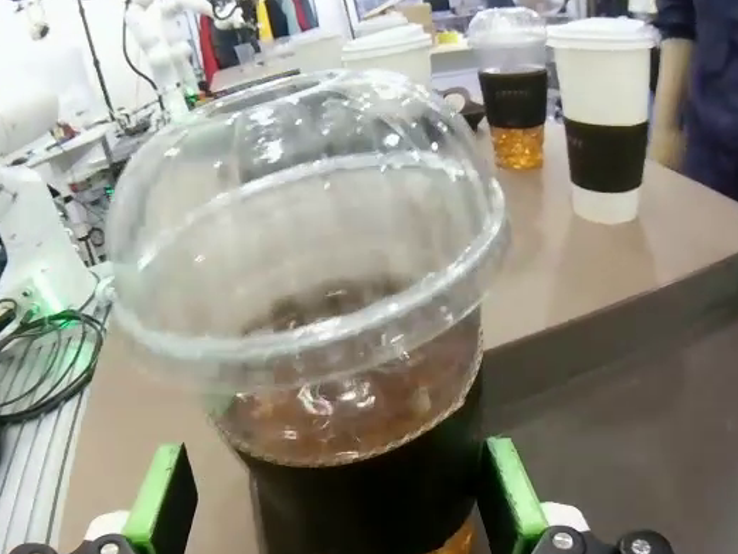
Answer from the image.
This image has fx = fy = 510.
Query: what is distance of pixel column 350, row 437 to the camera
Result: 98 mm
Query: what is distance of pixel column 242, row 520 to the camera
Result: 221 mm
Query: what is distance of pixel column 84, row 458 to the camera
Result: 271 mm
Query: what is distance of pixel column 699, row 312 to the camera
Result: 275 mm
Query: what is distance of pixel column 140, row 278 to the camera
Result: 86 mm
